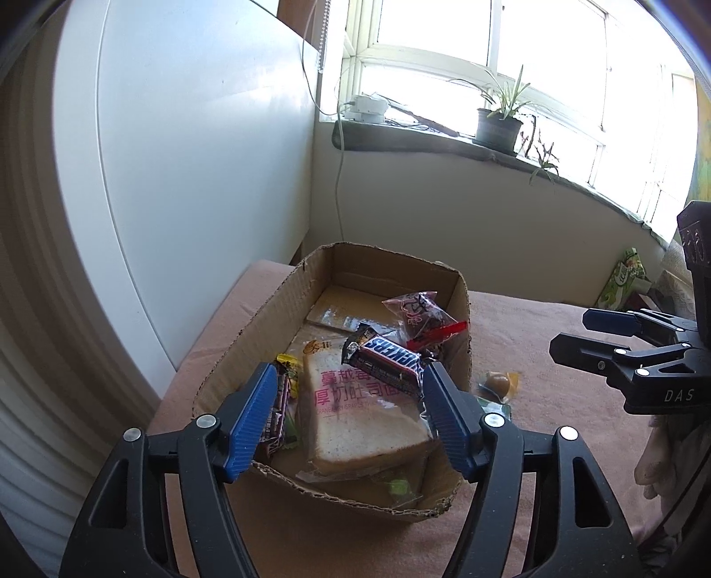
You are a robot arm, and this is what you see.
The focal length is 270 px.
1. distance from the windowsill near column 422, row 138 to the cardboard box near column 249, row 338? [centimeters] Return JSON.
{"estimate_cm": 64.7}
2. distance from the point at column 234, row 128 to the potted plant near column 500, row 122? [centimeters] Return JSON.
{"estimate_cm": 68.3}
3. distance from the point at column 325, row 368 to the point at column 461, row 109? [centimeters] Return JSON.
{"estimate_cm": 144.4}
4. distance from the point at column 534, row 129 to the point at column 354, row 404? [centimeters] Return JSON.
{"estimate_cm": 73.9}
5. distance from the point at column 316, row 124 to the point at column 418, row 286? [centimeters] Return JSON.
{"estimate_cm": 54.6}
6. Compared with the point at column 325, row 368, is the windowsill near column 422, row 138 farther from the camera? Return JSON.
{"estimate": true}
